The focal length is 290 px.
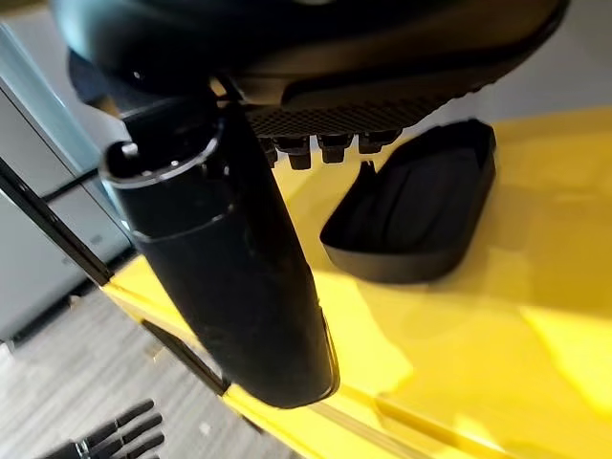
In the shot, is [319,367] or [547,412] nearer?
[319,367]

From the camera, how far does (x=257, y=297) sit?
63 millimetres

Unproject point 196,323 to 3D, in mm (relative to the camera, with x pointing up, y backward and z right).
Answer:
(-19, -66, -25)

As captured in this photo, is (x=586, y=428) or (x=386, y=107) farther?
(x=586, y=428)

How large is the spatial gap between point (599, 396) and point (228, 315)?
0.766ft

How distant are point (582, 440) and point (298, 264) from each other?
0.678ft

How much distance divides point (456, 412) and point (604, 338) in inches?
4.45

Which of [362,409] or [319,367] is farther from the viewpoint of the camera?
[362,409]

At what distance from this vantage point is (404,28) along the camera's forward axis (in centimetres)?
4.4

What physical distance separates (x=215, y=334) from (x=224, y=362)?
0.038ft

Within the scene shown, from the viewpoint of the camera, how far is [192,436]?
1.002 m

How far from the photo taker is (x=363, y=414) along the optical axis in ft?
0.697

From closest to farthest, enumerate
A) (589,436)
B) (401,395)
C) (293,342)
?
1. (293,342)
2. (589,436)
3. (401,395)

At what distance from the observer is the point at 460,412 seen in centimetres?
19.1

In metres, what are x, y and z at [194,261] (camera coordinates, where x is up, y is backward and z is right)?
(-0.005, -0.056, -0.021)

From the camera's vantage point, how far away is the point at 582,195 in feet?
0.993

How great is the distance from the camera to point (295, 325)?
0.070m

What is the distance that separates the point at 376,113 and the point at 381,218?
31.5 centimetres

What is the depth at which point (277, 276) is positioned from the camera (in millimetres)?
64

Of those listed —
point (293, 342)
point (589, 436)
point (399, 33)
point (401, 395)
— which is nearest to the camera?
point (399, 33)

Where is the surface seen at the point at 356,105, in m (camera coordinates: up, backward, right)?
(0.029, -0.062, 0.011)

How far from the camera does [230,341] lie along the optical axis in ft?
0.221

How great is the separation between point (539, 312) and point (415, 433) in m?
0.135
